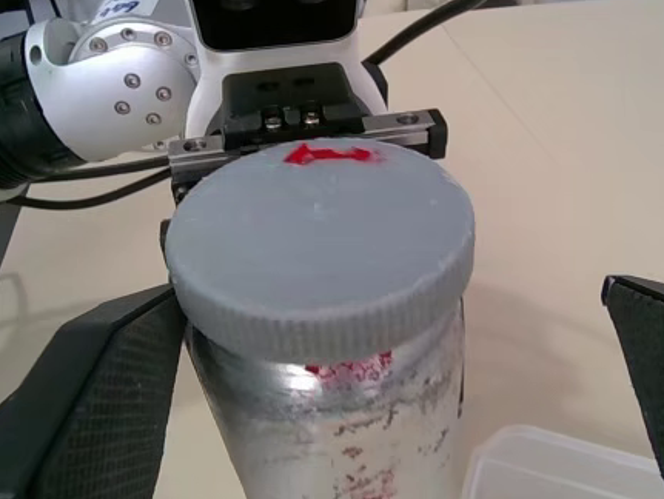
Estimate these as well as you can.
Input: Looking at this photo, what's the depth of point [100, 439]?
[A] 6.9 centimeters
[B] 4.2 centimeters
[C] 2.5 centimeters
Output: A
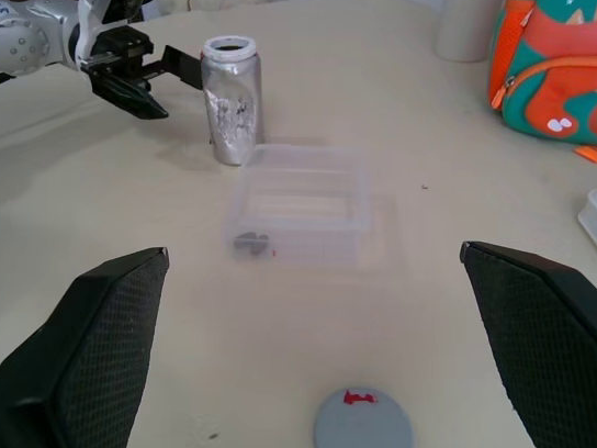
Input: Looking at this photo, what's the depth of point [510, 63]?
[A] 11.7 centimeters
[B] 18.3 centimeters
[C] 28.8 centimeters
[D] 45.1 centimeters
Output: D
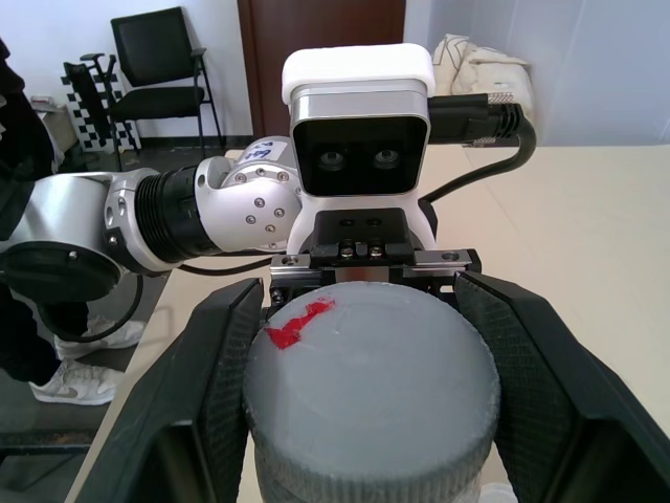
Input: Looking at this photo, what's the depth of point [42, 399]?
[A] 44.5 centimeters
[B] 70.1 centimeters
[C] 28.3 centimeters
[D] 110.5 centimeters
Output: D
